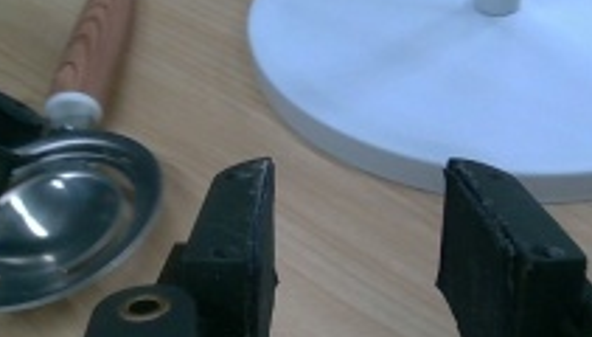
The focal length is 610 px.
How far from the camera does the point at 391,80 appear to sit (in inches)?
8.74

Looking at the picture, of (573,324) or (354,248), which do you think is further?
(354,248)

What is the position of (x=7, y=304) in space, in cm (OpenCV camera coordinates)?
(-7.7, 3.6, 16.5)

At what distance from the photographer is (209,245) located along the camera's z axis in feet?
0.255

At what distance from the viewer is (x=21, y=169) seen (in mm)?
196

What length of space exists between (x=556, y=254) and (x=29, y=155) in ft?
0.564

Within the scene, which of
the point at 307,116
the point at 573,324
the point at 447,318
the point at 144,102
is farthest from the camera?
the point at 144,102

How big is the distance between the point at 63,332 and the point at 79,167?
54 mm

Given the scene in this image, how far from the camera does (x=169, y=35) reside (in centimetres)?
28.0

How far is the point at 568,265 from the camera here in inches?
2.82

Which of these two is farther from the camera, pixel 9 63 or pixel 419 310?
pixel 9 63

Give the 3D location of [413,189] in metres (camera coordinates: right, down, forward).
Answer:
(0.038, 0.007, 0.195)

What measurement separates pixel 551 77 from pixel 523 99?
1.8 cm

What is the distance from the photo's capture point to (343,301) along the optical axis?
0.547 feet

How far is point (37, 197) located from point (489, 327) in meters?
0.154

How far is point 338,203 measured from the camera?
194 millimetres

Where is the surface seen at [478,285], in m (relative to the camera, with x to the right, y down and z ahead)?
(0.026, 0.017, 0.086)

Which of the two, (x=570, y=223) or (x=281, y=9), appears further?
(x=281, y=9)

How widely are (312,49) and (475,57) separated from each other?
0.062 metres

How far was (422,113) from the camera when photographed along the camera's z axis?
206 millimetres

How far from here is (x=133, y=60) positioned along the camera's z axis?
0.879 feet

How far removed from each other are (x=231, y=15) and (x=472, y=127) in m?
0.139

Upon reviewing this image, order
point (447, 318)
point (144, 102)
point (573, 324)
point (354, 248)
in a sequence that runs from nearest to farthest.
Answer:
point (573, 324) → point (447, 318) → point (354, 248) → point (144, 102)
